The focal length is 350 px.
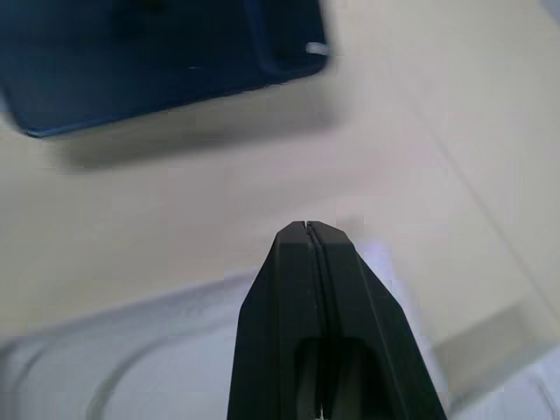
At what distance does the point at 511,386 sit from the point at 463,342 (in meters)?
0.032

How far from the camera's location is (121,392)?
5.10 inches

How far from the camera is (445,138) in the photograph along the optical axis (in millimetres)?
261

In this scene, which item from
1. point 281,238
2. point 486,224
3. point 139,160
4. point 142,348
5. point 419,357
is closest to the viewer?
point 419,357

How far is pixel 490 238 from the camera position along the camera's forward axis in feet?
0.756

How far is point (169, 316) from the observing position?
0.485ft

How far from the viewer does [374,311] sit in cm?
6.3

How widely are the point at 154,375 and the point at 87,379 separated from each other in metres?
0.024

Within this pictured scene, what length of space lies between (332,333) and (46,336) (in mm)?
128

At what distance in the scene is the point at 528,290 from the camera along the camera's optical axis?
0.221m

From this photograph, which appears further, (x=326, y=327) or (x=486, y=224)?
(x=486, y=224)

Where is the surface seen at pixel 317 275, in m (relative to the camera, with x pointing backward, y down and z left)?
(-0.068, 0.013, -0.008)

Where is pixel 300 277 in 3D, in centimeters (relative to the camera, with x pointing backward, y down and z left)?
(-6.7, 1.3, -0.5)

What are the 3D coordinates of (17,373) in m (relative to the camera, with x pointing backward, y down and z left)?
(-0.126, 0.061, 0.095)

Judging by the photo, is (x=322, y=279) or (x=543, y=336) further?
(x=543, y=336)

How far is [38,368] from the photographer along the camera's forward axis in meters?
0.128

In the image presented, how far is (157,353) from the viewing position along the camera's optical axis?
0.458 feet

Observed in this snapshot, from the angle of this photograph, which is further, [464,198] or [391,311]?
[464,198]

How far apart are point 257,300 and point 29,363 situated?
11.5 cm

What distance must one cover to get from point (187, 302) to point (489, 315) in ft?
0.569

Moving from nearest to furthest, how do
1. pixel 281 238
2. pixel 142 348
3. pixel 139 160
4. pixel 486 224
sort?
pixel 281 238
pixel 142 348
pixel 139 160
pixel 486 224

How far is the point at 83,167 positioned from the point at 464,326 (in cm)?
21.8

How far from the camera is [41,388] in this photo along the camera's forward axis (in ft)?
0.413
